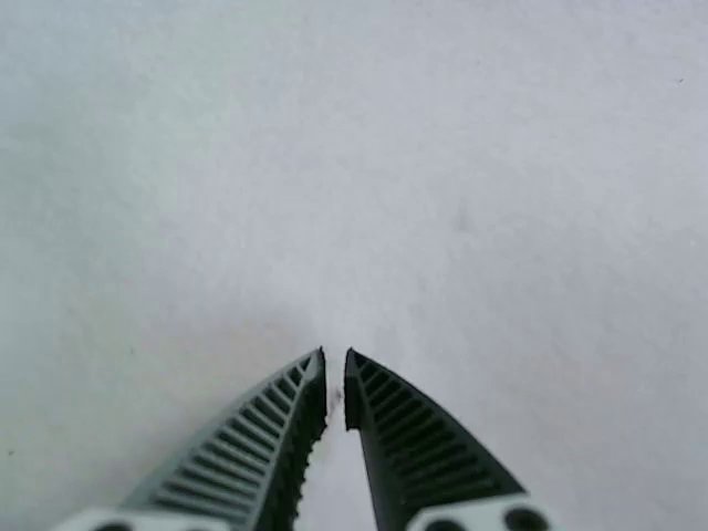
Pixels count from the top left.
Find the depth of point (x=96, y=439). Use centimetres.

14.4

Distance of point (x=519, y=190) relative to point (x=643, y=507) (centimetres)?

11.0

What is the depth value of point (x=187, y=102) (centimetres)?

18.8

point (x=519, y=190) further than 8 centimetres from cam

Yes.

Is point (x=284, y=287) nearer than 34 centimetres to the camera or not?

Yes.

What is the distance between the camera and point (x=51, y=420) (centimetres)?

14.4

